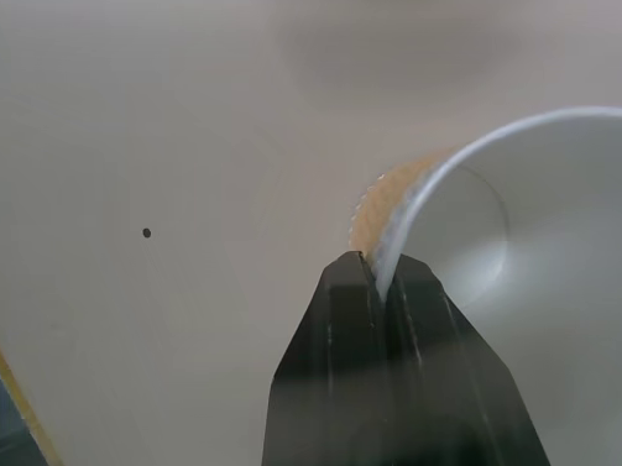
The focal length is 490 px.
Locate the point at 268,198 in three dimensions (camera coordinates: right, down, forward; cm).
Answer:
(-1.4, -1.2, 16.8)

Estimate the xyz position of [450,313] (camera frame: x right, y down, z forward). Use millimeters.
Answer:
(20, 12, 71)

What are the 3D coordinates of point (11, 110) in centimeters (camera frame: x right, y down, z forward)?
(-9.3, -3.8, 15.1)

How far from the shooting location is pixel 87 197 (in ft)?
0.523

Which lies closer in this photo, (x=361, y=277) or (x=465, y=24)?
(x=361, y=277)

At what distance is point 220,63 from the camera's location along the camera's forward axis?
0.158m

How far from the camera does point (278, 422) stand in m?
0.062

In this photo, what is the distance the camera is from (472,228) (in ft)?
0.495

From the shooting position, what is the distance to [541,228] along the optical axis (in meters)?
0.139

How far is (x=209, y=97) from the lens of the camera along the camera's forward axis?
6.29 inches

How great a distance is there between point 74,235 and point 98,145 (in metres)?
0.031

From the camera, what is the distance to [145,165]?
160mm

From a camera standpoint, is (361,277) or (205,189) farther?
(205,189)

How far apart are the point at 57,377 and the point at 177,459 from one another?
51 millimetres

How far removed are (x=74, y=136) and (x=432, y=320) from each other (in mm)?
134

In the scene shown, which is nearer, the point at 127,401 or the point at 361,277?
the point at 361,277

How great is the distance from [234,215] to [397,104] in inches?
2.68

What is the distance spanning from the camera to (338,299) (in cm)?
7.3

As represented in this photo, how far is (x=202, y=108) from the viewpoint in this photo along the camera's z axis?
16.0 cm

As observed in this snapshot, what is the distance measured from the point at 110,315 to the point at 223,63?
0.303ft

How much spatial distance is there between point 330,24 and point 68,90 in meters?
0.087
